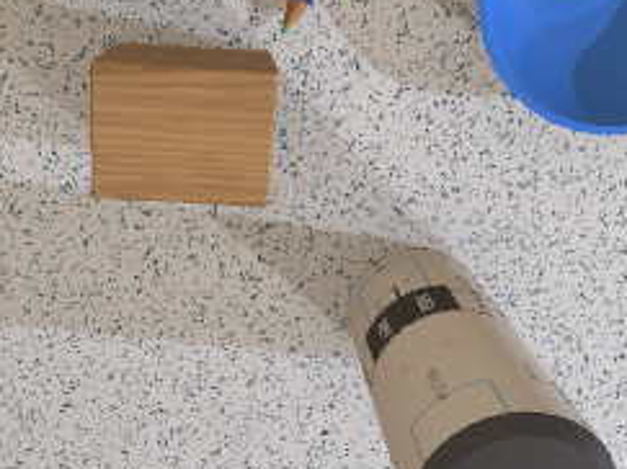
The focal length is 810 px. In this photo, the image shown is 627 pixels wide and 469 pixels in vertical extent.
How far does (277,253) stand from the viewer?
0.321m

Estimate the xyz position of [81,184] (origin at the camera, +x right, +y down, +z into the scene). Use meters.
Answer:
(-0.089, -0.019, 0.305)

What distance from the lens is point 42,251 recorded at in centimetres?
31.1

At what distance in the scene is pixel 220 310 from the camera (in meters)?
0.326

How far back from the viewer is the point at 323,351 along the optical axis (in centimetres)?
33.7

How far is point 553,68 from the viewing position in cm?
30.3

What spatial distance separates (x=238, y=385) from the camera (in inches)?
13.30

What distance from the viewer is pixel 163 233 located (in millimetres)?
314

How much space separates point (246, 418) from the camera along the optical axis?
343 mm

